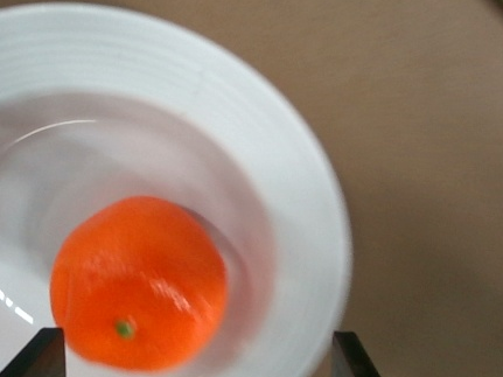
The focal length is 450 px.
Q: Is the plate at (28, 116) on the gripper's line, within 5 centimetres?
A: nope
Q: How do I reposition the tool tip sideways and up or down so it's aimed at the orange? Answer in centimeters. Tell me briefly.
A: Move the gripper 2.3 centimetres left and 2.8 centimetres up.
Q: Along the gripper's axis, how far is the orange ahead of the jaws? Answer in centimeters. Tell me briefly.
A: About 0.6 centimetres along the axis.
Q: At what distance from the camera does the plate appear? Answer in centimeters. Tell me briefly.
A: I'd estimate 18.7 centimetres.
